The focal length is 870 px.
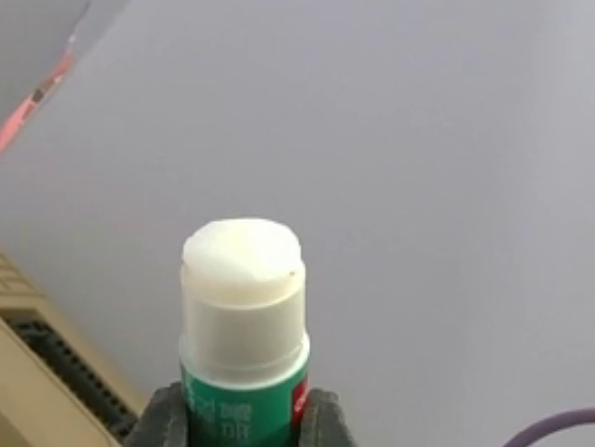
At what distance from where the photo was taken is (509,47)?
810 mm

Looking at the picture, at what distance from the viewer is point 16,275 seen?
789 millimetres

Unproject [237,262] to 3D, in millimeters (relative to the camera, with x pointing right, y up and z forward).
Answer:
(-8, -6, 122)

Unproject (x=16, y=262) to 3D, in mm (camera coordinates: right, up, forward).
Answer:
(-287, -40, 882)

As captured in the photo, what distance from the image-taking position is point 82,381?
2.366 feet

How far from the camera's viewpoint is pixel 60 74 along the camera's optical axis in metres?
0.891

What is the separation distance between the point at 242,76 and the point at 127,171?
148 mm

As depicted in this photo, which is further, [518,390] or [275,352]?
[518,390]

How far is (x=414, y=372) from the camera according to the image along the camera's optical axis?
79.1 cm

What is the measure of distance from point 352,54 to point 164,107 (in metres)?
0.192

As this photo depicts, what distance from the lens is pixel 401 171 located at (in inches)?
32.15

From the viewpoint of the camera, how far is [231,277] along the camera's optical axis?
121 millimetres

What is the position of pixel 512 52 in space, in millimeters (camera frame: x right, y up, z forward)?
(196, 155, 809)

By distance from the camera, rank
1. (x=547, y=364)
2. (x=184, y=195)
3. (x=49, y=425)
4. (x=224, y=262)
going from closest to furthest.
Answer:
(x=224, y=262), (x=49, y=425), (x=547, y=364), (x=184, y=195)

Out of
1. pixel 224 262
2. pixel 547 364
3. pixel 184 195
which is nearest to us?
pixel 224 262

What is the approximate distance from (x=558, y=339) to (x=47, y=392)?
0.442 m

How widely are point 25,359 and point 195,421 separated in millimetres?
574

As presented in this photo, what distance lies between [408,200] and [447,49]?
0.473 ft

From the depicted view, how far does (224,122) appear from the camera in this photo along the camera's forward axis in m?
0.856

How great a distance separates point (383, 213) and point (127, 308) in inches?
10.55

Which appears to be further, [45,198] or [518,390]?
[45,198]

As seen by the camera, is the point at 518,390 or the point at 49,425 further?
the point at 518,390

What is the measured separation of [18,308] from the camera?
2.395 feet
